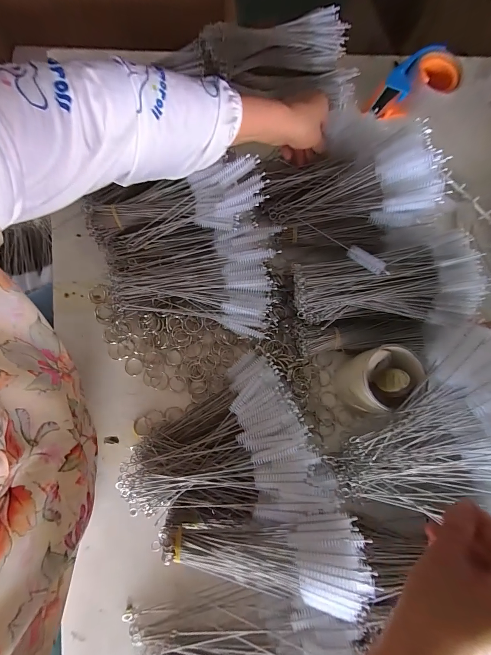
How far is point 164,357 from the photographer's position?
1.301 ft

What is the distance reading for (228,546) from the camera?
291 mm

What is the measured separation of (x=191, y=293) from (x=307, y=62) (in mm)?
448

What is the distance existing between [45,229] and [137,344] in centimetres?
57.6

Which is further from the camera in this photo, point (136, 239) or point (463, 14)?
point (463, 14)

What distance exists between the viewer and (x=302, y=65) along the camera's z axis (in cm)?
52.9

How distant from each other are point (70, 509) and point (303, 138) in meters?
0.474

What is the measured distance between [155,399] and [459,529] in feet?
1.081

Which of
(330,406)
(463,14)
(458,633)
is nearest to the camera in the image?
(458,633)

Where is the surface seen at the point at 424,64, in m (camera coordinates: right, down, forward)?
(0.293, -0.433, 0.544)

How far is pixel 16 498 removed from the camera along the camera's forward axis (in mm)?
185

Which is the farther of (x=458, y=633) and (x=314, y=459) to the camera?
(x=314, y=459)

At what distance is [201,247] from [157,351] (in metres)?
0.155

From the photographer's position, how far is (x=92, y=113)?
0.244m

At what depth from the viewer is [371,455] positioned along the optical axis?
1.112 feet

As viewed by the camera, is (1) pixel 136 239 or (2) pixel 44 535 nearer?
(2) pixel 44 535

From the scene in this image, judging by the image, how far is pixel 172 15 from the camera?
910 mm

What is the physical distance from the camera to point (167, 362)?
396 mm

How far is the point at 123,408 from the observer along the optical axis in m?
0.371

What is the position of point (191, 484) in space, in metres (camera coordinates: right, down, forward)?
(-0.062, 0.176, 0.314)

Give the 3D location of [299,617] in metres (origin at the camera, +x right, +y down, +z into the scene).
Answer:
(0.058, 0.312, 0.300)

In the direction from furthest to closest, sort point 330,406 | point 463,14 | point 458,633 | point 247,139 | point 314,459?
point 463,14 > point 330,406 > point 247,139 > point 314,459 > point 458,633

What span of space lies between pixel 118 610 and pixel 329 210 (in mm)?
567
